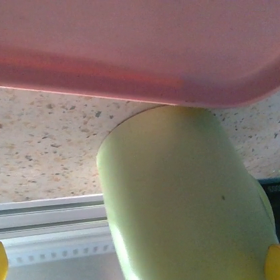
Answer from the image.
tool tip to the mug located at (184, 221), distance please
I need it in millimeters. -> 24
